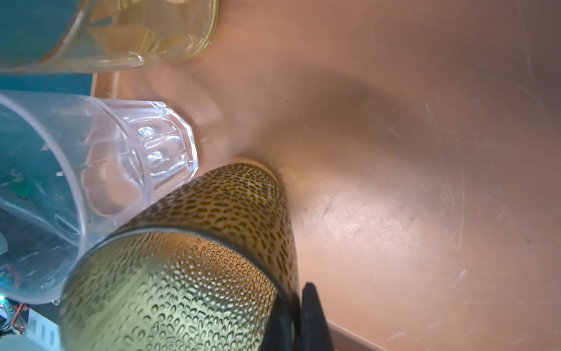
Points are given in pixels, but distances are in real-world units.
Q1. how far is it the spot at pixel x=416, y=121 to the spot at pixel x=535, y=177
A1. 6.6 centimeters.

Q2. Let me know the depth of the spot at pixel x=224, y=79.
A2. 16.4 centimeters.

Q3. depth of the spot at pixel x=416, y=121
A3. 14.4 centimeters.

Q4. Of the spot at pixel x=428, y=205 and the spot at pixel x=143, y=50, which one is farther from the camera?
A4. The spot at pixel x=428, y=205.

